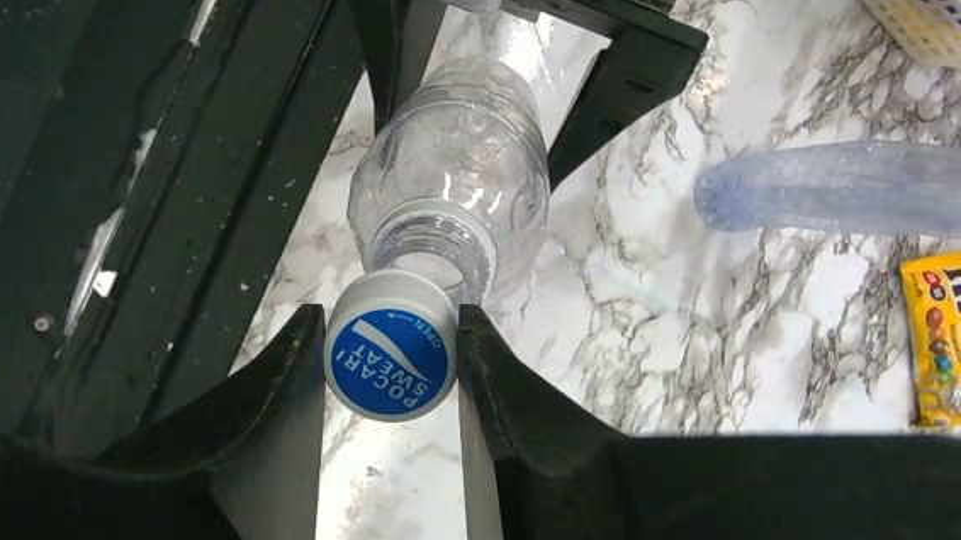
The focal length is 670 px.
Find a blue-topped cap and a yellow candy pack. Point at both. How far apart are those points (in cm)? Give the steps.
Blue-topped cap: at (389, 352), depth ≈ 13.5 cm
Yellow candy pack: at (932, 279), depth ≈ 45.9 cm
Difference in the image plane ≈ 36.3 cm
Depth difference = 45.9 - 13.5 = 32.4 cm
Distance = √(difference in the image plane² + depth difference²) = √(36.3² + 32.4²) = 48.7 cm
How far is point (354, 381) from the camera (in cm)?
13.7
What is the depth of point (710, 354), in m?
0.46
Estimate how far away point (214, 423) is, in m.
0.08
